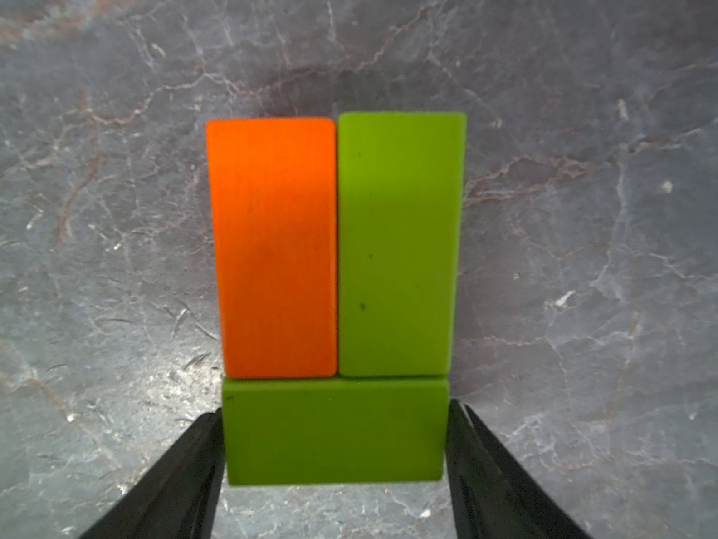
Question: Measure the width of the lime-green block at (307, 430) from the image. (in cm) Digits only.
Answer: 3.0

Question: Longest side of the lime-green block at (307, 430) — how long (cm)? Digits only.
Answer: 6.2

Question: camera to the lime-green block at (307, 430) distance pls
(in cm) Digits only.
Answer: 8.5

